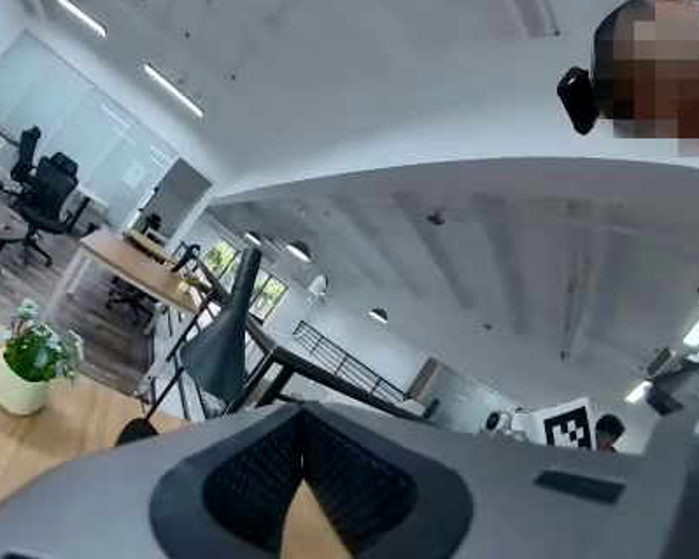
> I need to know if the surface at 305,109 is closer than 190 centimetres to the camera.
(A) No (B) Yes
A
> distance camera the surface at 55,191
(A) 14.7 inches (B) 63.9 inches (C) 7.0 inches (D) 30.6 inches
B
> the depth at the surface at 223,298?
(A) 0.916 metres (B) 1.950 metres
B
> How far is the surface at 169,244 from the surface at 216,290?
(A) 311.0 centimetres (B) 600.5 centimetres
A
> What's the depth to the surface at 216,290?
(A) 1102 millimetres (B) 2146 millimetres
B
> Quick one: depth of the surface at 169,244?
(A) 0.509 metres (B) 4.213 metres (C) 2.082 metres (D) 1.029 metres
B
